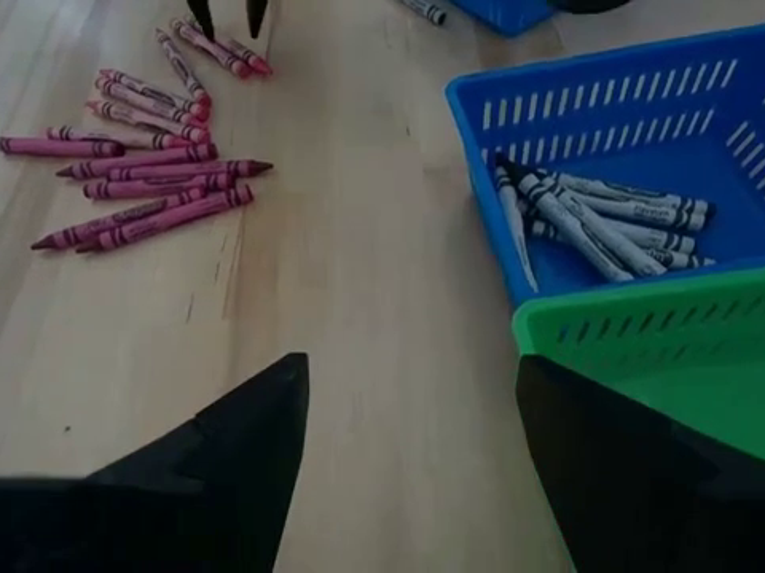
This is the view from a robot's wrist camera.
Suppose a fan blew on the green basket at [738, 349] from the side that faces the centre of the picture. Which way would it get pushed, right or left?
Answer: right
Does moving the blue basket at [724, 118] to the image centre require decreasing its x-coordinate?
Answer: yes
